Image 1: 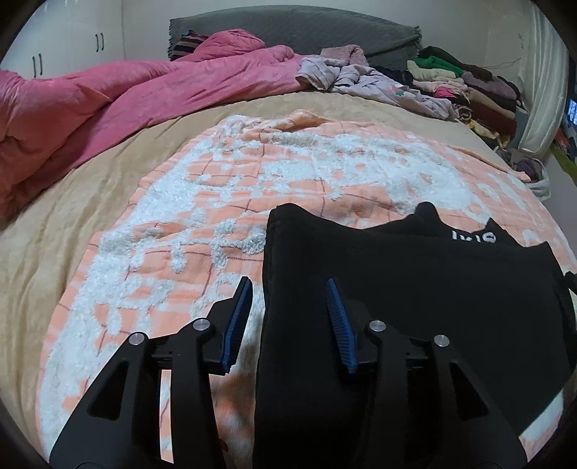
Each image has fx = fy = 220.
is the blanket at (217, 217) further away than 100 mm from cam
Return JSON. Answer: {"result": true}
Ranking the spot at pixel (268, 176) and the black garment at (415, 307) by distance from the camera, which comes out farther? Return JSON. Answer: {"result": "spot at pixel (268, 176)"}
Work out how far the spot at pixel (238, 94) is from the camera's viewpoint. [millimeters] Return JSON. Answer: {"result_mm": 560}
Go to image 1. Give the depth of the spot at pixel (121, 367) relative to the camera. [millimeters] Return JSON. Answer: {"result_mm": 48}
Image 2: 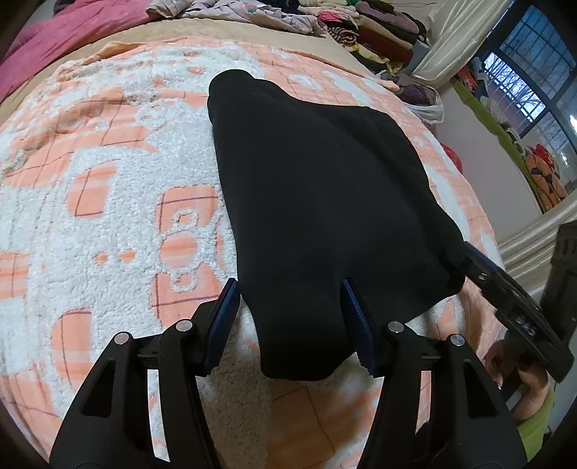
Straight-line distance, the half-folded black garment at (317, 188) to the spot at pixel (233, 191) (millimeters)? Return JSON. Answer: {"result_mm": 52}
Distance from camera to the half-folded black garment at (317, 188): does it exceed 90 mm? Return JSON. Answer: {"result": true}
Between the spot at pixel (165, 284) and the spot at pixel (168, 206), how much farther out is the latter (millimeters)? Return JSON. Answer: {"result_mm": 25}
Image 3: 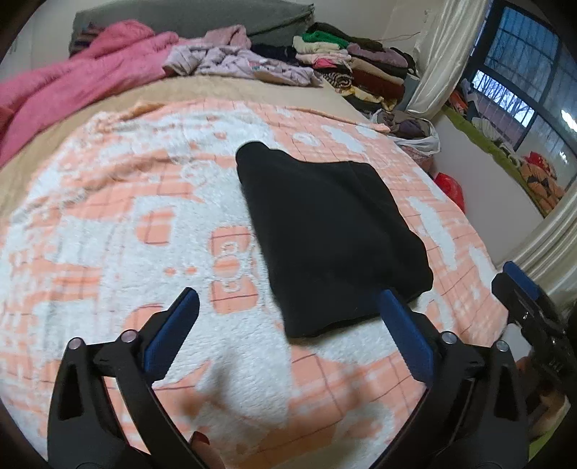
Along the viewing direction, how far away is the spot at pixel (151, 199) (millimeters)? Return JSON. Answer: {"result_mm": 246}
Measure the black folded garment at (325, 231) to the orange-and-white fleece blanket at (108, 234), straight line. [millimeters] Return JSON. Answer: {"result_mm": 245}
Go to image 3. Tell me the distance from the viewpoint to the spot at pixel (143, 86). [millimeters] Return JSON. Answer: {"result_mm": 548}
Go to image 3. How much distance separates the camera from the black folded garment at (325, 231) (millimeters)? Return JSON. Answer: {"result_mm": 209}
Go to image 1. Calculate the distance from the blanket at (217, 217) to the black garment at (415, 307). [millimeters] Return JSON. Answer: {"result_mm": 178}
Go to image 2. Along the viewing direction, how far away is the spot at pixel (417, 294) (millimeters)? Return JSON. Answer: {"result_mm": 143}
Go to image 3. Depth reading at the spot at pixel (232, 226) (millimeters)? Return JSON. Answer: {"result_mm": 256}
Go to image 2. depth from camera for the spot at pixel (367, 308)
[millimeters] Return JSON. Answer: {"result_mm": 89}
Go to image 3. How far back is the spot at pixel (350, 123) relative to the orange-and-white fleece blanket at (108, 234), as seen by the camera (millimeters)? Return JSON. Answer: {"result_mm": 448}
